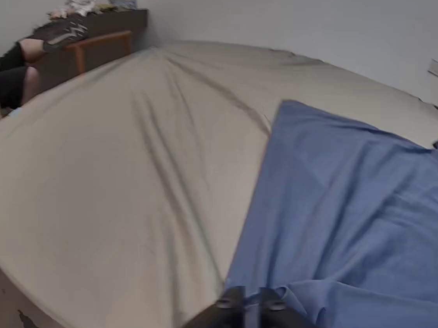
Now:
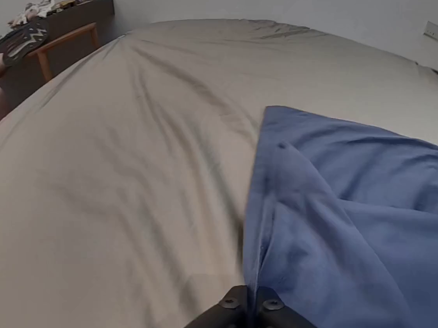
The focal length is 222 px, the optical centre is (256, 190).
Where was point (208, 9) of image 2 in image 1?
[234, 35]
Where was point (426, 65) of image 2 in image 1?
[428, 101]
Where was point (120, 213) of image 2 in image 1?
[159, 166]
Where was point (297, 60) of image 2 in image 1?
[309, 85]
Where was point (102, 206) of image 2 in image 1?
[143, 160]
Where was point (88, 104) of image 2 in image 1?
[129, 94]
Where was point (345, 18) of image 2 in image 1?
[357, 54]
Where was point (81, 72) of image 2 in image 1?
[118, 69]
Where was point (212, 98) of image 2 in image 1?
[237, 103]
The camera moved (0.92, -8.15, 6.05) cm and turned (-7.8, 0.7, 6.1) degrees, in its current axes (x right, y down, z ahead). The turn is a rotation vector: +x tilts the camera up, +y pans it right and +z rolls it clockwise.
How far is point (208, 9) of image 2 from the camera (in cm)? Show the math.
Same point in image 1: (234, 35)
Lens distortion: too large to triangulate
Estimated depth ≈ 98.4 cm
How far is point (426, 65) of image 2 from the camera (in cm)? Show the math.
Same point in image 1: (428, 101)
Lens distortion: too large to triangulate
Estimated depth ≈ 100.7 cm
